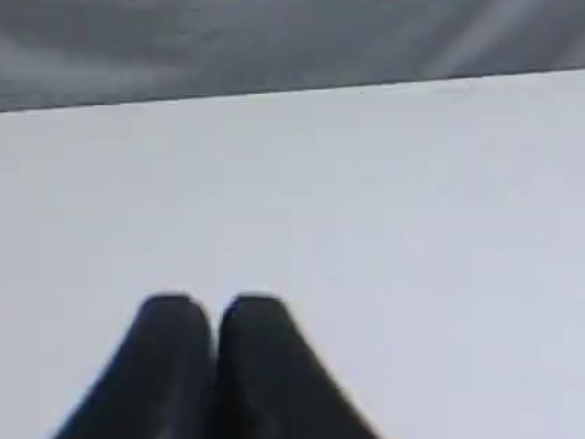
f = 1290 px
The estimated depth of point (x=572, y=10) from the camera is 116 centimeters.
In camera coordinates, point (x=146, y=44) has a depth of 104 centimeters.
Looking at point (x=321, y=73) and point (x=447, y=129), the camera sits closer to point (x=447, y=129).
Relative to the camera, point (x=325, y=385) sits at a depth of 10 centimeters.
